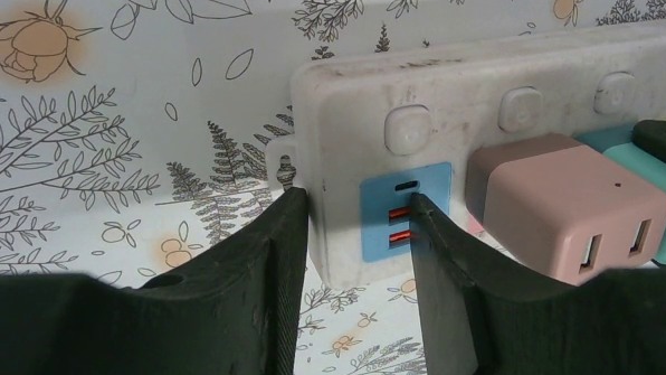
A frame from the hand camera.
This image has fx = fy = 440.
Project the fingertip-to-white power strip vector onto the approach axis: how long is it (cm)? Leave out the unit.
4.6
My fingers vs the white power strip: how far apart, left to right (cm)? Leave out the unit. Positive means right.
11.1
